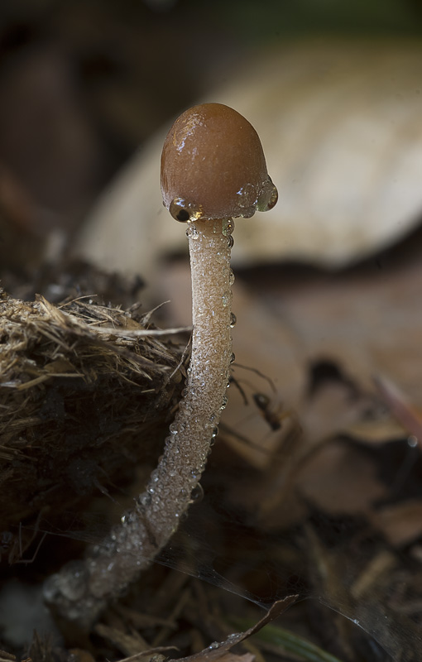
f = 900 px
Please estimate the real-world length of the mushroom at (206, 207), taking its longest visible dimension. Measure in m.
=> 0.04 metres
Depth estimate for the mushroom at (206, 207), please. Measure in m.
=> 0.07 metres
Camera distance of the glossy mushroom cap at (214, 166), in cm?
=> 7 centimetres
